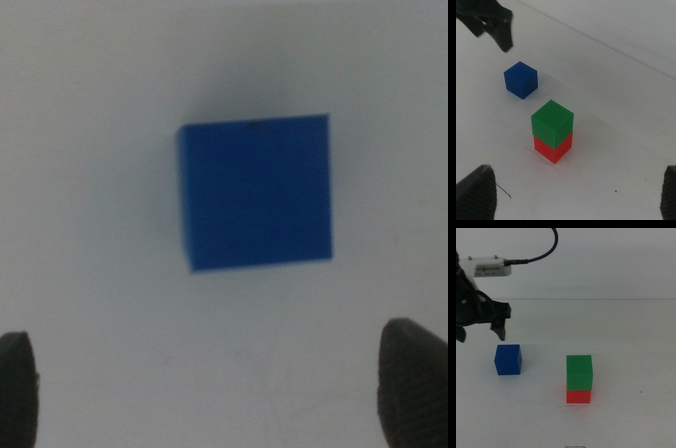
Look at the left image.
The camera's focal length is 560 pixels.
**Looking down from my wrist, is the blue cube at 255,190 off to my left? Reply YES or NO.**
NO.

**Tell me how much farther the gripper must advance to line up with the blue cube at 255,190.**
8.3 cm from the fingertips.

